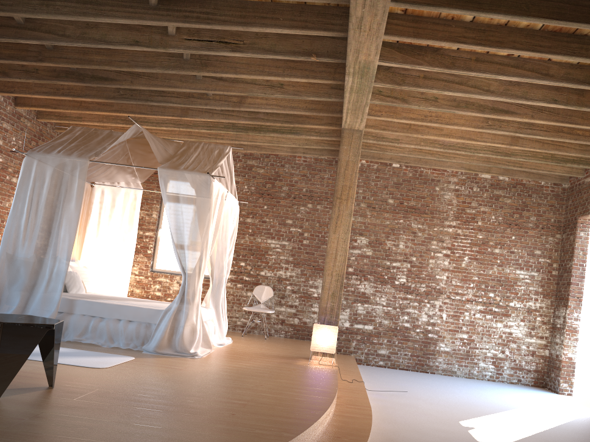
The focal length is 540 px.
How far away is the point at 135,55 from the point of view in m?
6.59

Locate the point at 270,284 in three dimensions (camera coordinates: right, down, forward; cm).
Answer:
(-43, 114, 970)

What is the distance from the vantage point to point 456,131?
7997 millimetres

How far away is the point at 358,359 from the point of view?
9417mm

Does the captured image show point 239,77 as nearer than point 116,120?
Yes

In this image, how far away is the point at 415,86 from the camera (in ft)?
20.7

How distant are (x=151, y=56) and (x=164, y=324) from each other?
10.2ft

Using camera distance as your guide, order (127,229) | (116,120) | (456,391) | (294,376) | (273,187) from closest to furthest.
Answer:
(294,376) → (456,391) → (127,229) → (116,120) → (273,187)

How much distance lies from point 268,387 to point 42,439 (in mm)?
2327

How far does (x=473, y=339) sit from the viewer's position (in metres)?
9.32

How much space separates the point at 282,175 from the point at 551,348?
573 centimetres

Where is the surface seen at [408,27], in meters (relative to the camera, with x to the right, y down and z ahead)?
(1.07, -1.82, 5.19)

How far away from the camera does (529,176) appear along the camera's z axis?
9.58 m

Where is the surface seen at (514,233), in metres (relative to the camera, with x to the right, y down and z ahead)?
(3.96, 0.22, 9.52)

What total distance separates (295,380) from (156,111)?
4902mm

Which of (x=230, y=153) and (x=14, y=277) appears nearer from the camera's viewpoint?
(x=14, y=277)

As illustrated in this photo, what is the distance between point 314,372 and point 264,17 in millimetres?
3729

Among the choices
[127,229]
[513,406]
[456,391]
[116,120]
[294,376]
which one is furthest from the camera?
[116,120]

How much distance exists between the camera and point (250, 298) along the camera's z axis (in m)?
9.69

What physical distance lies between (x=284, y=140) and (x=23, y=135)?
4.09 m

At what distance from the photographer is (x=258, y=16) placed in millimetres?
5301

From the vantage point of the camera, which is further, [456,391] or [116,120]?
[116,120]

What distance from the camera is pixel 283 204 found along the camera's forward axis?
389 inches
